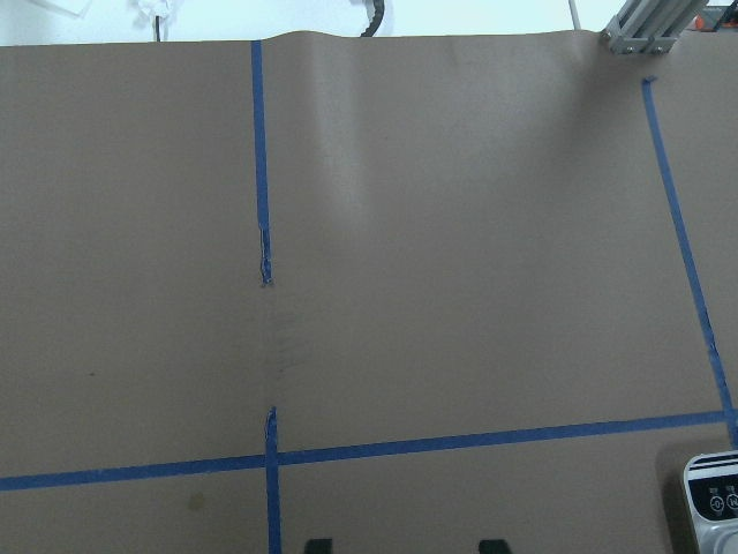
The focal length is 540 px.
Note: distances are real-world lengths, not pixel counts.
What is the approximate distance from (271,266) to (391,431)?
0.582 feet

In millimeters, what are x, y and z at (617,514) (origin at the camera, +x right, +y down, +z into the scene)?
(206, 194, 444)

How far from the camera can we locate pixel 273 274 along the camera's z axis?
47.8 centimetres

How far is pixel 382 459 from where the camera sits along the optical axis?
1.451 feet

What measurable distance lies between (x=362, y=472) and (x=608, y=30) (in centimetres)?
50.5

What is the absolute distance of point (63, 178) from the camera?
0.487 metres

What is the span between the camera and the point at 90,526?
412 millimetres

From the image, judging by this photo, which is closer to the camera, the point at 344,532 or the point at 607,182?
the point at 344,532

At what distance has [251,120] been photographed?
0.517m

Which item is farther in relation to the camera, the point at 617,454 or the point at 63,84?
the point at 63,84

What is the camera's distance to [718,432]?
46.9 cm

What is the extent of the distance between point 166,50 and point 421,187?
28.7cm

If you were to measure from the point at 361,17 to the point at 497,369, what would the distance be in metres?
0.476

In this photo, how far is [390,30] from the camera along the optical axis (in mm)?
672

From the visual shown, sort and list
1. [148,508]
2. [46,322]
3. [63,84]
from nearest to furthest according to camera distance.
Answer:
[148,508] → [46,322] → [63,84]

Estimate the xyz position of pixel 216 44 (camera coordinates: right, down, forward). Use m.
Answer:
(-0.153, -0.236, 0.536)

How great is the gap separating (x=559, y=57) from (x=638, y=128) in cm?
11.0

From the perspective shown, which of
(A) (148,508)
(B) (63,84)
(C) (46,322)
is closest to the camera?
(A) (148,508)

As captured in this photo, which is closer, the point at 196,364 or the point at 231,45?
the point at 196,364

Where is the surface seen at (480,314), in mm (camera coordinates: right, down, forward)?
(99, 31, 482)

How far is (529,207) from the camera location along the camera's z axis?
1.687 feet

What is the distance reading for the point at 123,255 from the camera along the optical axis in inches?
18.57

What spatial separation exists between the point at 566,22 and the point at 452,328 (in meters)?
0.472
